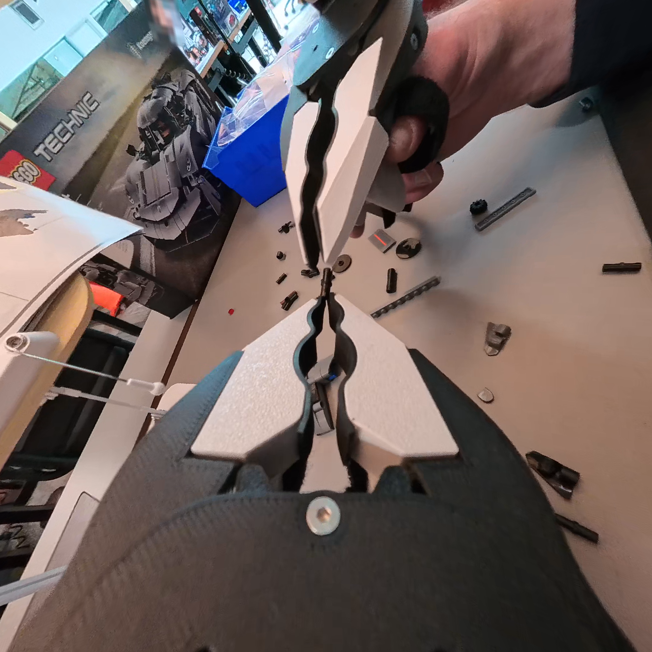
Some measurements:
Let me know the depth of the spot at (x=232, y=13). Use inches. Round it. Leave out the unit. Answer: 91
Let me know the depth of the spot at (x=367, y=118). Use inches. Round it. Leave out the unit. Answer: 5
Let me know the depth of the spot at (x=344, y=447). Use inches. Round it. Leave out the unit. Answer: 3
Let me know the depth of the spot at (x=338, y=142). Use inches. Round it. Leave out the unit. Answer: 5
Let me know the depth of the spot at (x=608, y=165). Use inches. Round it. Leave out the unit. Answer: 8
